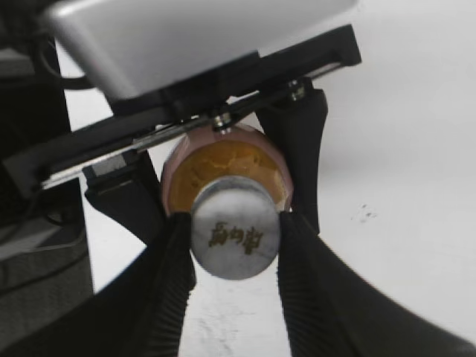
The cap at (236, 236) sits 13 mm from the gripper's fingertips.
